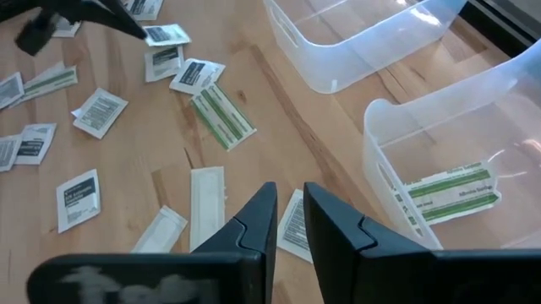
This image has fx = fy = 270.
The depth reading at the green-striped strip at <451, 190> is 24 cm.
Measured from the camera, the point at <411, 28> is 26 cm away.
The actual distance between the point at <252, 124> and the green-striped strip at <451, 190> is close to 20 cm.
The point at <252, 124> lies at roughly 31 cm from the camera.
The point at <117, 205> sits 29 cm from the camera.
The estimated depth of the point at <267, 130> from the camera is 30 cm.
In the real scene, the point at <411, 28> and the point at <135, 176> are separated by 32 cm, point to point.
